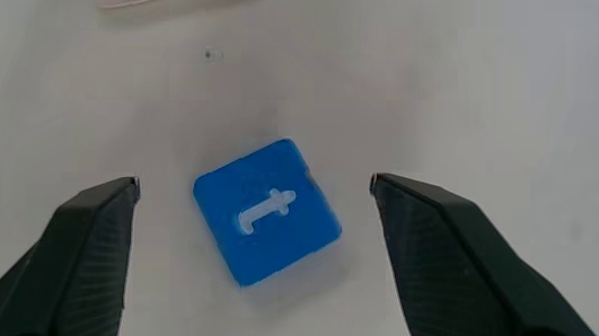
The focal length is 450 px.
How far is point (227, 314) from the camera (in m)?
0.120
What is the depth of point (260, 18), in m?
0.154
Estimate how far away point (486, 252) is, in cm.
6.5
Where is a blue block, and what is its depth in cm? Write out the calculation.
Position in the image: (267, 213)
Edges: (240, 159), (292, 262)
Apparent size = sqrt((292 - 240)**2 + (262 - 159)**2) = 115 px
True size ~ 3.1 cm
Depth = focal length * true size / apparent size = 450 * 3.1 / 115 = 12.1 cm
